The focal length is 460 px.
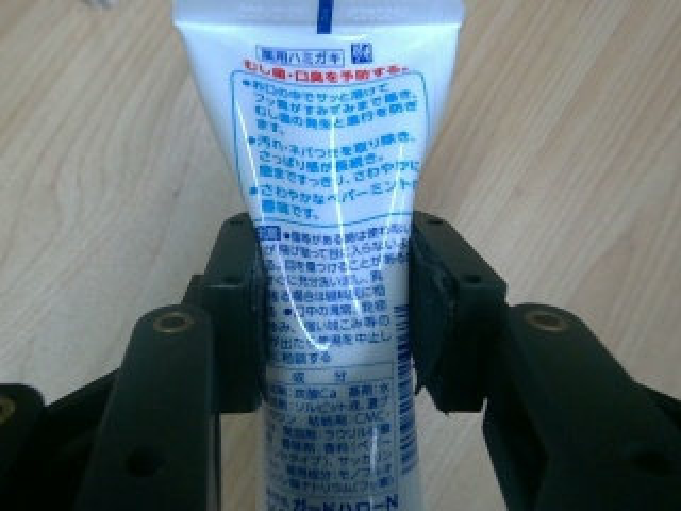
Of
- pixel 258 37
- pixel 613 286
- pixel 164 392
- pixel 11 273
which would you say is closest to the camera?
pixel 164 392

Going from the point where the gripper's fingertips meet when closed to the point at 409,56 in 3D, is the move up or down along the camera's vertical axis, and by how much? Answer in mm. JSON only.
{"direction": "up", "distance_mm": 38}

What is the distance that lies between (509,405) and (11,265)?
138mm

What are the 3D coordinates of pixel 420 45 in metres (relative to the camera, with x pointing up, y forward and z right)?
(0.038, 0.086, 0.014)

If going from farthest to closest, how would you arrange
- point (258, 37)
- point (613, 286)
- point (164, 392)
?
point (613, 286) → point (258, 37) → point (164, 392)

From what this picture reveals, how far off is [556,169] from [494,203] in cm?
2.5

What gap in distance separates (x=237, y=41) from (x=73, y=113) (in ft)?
0.301

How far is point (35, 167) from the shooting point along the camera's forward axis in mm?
137

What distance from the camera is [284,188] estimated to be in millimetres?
88

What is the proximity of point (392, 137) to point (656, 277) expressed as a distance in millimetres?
117

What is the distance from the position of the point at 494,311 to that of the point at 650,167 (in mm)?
120

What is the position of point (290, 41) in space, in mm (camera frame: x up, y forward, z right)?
(38, 81, -9)

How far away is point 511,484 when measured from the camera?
7.0 centimetres

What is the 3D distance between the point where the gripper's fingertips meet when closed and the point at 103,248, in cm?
7.5

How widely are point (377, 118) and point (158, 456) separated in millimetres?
67

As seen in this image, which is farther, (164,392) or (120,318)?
(120,318)

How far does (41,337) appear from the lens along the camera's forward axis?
0.417 feet

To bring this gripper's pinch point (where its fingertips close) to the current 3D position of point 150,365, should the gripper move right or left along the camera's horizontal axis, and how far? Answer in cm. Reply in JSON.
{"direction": "left", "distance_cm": 2.6}

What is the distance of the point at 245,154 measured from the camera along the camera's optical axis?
0.284ft

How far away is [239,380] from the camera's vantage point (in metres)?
0.082

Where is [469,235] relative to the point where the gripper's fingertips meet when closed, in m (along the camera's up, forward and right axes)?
(0.008, 0.038, 0.041)

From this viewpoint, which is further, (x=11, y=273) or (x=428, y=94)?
(x=11, y=273)

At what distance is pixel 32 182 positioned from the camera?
0.135m

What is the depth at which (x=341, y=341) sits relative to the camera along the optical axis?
8.9 cm

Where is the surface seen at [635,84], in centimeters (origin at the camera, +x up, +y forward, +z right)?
(5.9, 16.8, 10.1)

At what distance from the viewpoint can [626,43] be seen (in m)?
0.172

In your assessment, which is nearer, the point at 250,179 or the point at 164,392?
the point at 164,392
